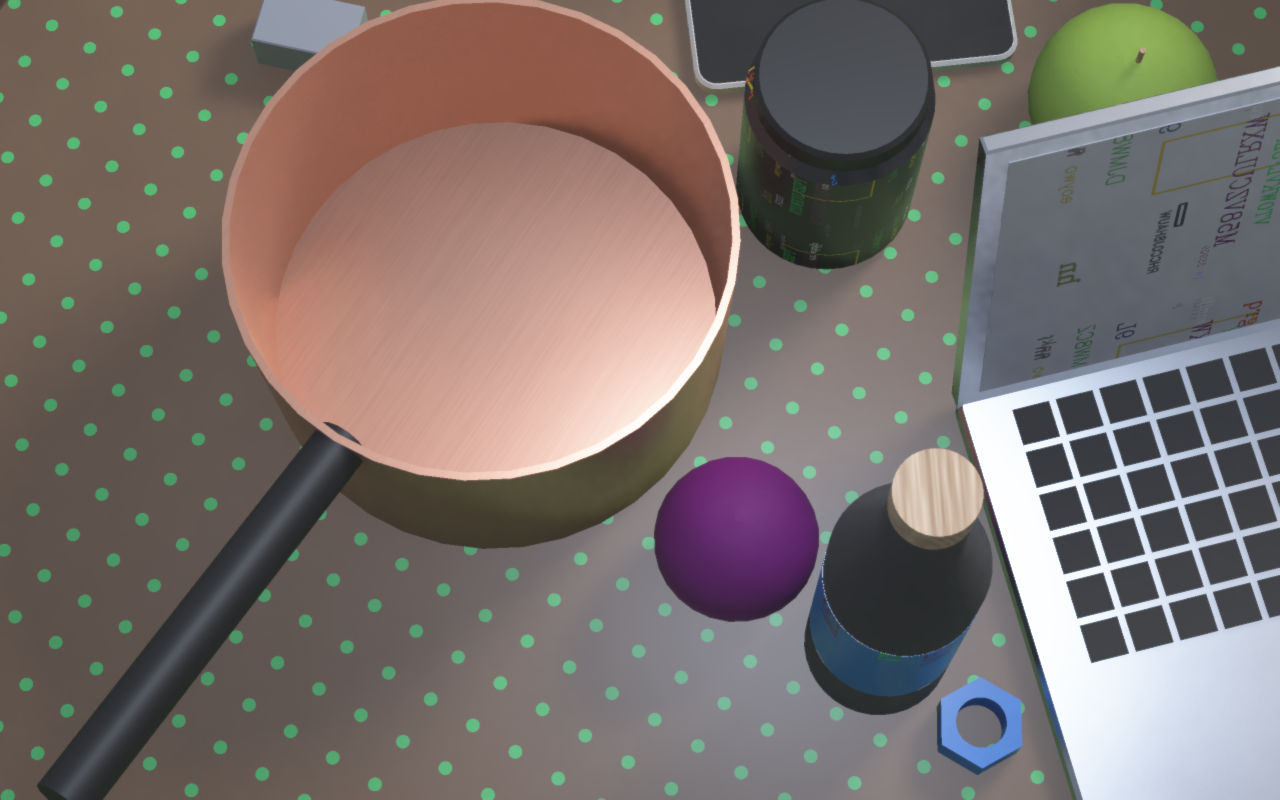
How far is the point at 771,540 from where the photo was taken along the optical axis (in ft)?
3.363

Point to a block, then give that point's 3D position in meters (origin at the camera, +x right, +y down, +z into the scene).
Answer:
(301, 29), at (-0.146, -0.160, 1.133)

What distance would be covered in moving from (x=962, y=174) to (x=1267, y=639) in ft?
0.783

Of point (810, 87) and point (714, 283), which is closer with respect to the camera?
point (810, 87)

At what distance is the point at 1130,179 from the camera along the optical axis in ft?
3.186

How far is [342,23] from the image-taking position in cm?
113.4

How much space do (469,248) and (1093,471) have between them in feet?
0.921

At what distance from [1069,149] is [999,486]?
190 mm

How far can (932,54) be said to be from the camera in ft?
3.767

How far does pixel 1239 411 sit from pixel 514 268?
31.1 cm

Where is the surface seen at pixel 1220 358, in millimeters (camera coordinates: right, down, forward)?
(244, -17, 1101)

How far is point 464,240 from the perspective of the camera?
1126mm

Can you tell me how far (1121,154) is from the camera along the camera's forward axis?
95.4 cm

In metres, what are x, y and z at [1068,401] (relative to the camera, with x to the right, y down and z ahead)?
(0.179, 0.001, 1.095)

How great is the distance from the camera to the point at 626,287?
1.120m

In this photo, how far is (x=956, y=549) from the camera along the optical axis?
34.72 inches

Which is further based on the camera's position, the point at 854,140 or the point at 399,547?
the point at 399,547

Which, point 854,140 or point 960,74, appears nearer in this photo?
point 854,140

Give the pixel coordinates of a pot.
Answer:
(456, 304)
